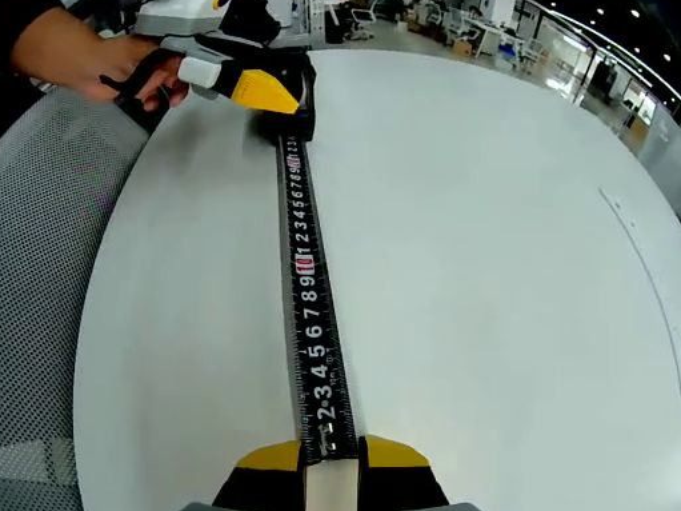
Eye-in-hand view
[request] camera to point x=461, y=215 longer than camera to point x=141, y=287?
[reply] Yes.
[request] I want to know how far point x=193, y=174 is from the camera.
[reply] 21.5 centimetres.
[request] how far between point x=193, y=336 and point x=296, y=319
[reply] 6.3 centimetres.
[request] Depth estimate for point x=296, y=319, please.
[reply] 13.3 centimetres.
